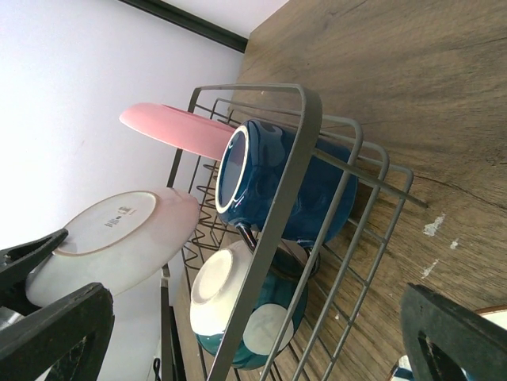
Input: The mug at column 256, row 155 or the bowl at column 220, row 277: which one is nearer the fingertips?
A. the bowl B. the mug
Output: B
Input: My fingers vs the pink plate at column 200, row 135: how far apart, left to right?
A. 0.054 metres to the left B. 0.054 metres to the right
Output: A
Input: Report the horizontal and vertical correction that brings the gripper in line with the dish rack at column 305, row 118.
A. 0.021 metres to the right, then 0.043 metres up B. 0.021 metres to the left, then 0.043 metres up C. 0.021 metres to the left, then 0.043 metres down D. 0.021 metres to the right, then 0.043 metres down
Output: A
